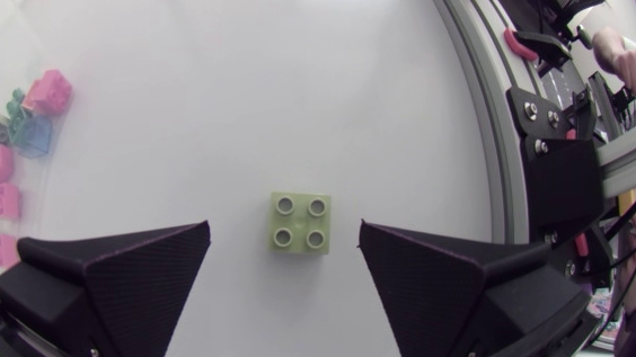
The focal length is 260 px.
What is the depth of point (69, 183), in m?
0.151
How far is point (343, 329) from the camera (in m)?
0.125
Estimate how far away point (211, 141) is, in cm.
16.0
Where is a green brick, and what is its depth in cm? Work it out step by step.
Pixel: (300, 211)
Edge pixels: (269, 221), (329, 225)
Size in pixels = √((329 - 269)² + (225 - 221)²) = 60 px
Actual size ≈ 3.0 cm
Distance from the camera = focal length · actual size / size in pixels = 260 · 3.0 / 60 = 13.0 cm
